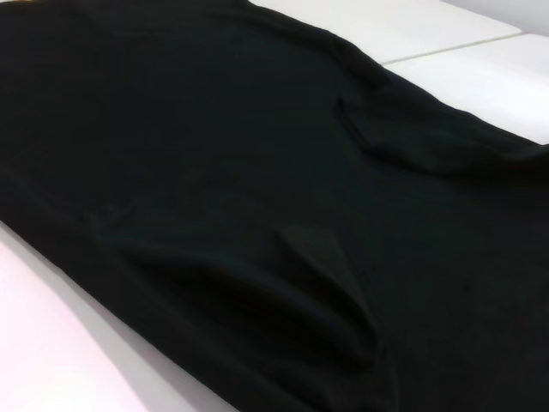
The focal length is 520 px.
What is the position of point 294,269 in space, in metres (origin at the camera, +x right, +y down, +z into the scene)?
(0.015, 0.035, 0.298)

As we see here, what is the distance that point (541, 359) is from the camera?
27.3 centimetres

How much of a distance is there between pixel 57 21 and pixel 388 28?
455 mm

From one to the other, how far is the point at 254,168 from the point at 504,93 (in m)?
0.380

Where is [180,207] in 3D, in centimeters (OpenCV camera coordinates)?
(-5.7, -0.1, 33.7)

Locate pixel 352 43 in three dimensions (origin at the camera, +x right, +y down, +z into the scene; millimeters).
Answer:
(101, -199, 631)

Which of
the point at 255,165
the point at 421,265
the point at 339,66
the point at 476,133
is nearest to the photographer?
the point at 421,265

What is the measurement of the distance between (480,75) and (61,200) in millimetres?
542

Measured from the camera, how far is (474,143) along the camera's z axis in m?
0.446

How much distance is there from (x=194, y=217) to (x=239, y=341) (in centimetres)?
10.1

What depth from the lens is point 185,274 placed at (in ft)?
0.911

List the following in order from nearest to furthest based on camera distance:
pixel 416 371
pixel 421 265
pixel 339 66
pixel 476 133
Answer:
1. pixel 416 371
2. pixel 421 265
3. pixel 476 133
4. pixel 339 66

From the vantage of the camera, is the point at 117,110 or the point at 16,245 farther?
the point at 117,110

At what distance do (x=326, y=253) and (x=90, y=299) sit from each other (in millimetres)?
133

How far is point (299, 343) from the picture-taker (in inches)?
10.18

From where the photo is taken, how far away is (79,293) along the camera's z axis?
26.8cm

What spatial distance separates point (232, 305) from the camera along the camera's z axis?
0.270m

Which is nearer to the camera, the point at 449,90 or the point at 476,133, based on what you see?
the point at 476,133

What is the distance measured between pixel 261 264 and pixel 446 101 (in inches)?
14.30

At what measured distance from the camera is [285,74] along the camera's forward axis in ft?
1.821

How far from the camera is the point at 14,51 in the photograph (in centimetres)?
49.6

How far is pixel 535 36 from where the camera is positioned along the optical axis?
2.857 feet
